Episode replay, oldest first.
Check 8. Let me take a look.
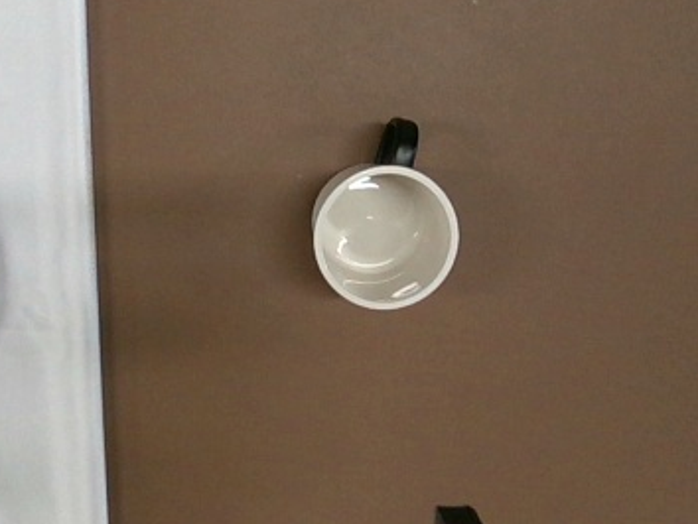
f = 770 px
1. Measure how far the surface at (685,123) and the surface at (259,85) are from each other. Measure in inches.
12.3 inches.
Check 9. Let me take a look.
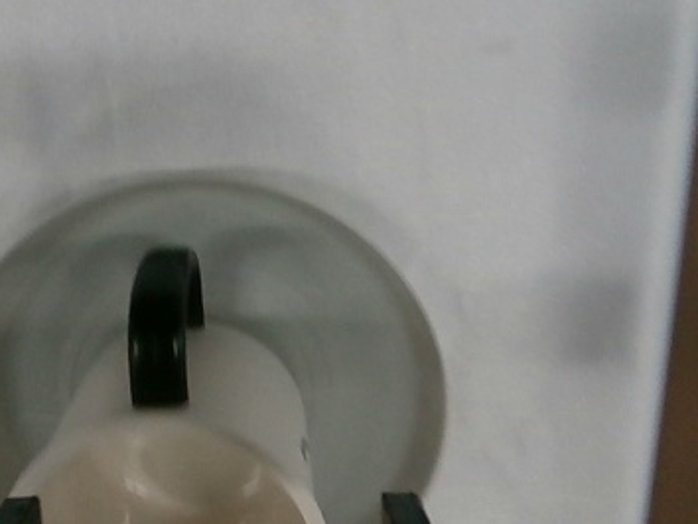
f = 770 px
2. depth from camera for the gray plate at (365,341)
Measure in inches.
10.6 inches.
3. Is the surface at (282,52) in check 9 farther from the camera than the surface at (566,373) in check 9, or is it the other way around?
The surface at (566,373) in check 9.
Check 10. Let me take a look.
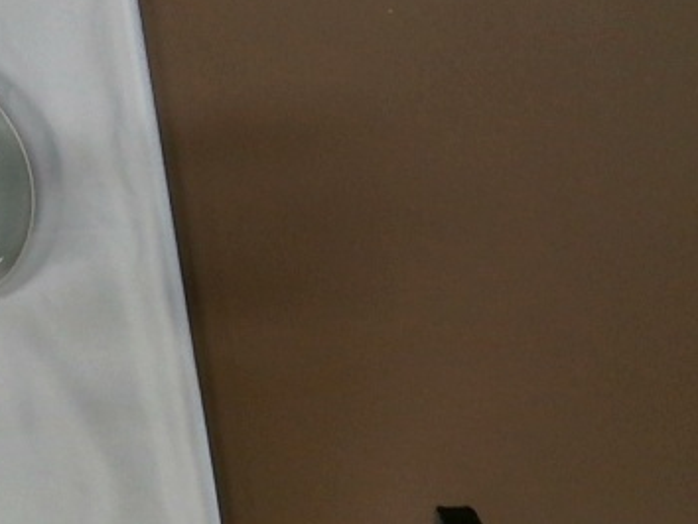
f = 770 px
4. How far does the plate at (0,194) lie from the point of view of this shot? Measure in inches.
19.2 inches.
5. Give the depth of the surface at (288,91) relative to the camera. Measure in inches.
18.8 inches.
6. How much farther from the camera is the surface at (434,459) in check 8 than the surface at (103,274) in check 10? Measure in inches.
4.2 inches.
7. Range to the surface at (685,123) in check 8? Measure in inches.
23.0 inches.
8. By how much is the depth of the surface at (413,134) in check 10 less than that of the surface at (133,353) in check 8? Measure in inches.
3.6 inches.
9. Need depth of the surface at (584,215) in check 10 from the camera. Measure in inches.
20.0 inches.
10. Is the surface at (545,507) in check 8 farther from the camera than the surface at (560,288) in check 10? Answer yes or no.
Yes.
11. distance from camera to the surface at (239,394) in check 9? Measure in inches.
8.8 inches.
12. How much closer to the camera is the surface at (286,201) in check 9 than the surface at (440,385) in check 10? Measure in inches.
11.3 inches.
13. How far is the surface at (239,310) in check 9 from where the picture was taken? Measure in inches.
10.2 inches.
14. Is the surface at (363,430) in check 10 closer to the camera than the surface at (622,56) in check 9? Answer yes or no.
No.
